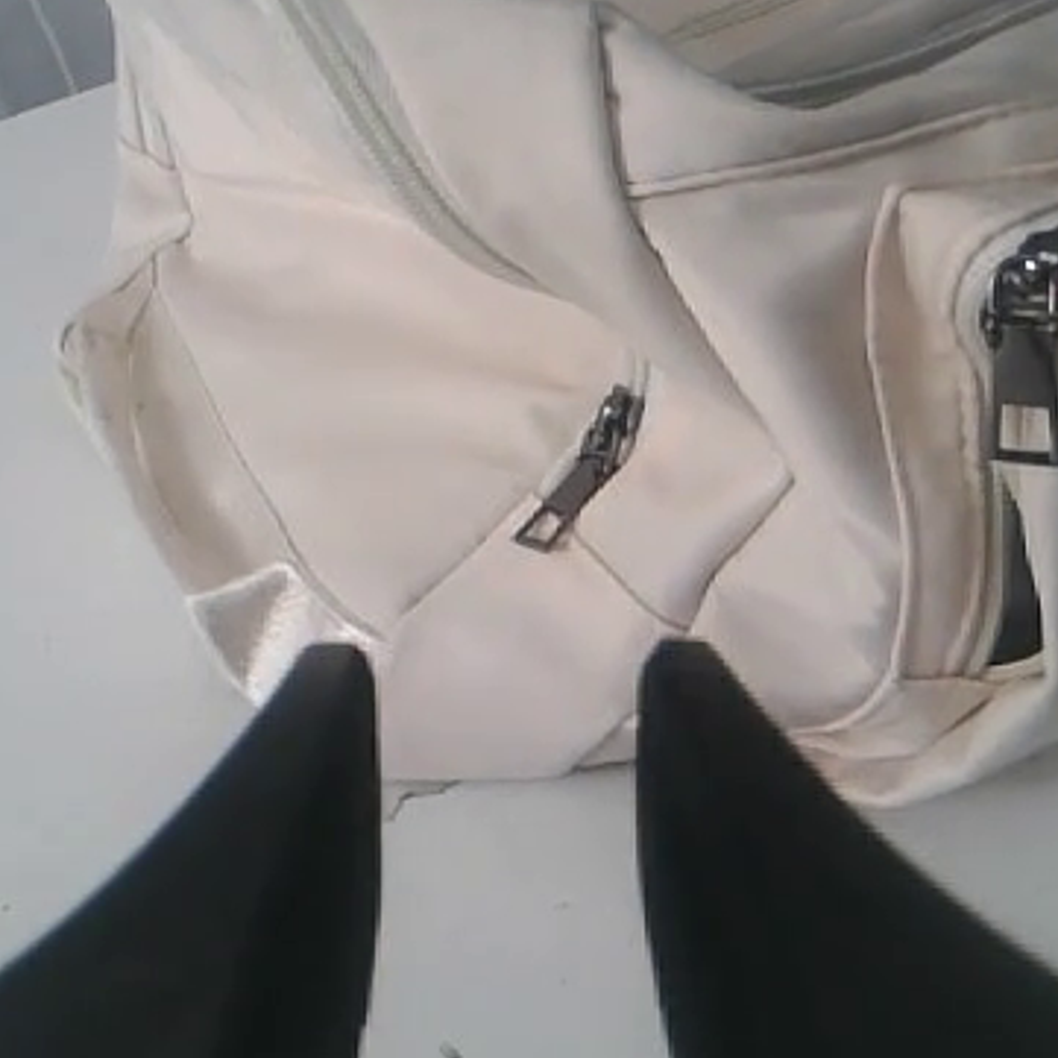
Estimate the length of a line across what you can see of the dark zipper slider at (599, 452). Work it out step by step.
Real size ≈ 3.8 cm
Endpoints: (536, 550), (637, 396)
Apparent size = sqrt((637 - 536)^2 + (550 - 396)^2) = 184 px
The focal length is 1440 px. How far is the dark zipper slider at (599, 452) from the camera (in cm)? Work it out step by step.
Depth = focal length * real size / apparent size = 1440 * 3.8 / 184 = 29.7 cm
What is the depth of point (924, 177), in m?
0.222
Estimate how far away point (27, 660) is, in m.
0.373
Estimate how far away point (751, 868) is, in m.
0.082
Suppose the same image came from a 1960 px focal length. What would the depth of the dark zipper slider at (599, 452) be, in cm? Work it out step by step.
Depth = focal length * real size / apparent size = 1960 * 3.8 / 184 = 40.5 cm
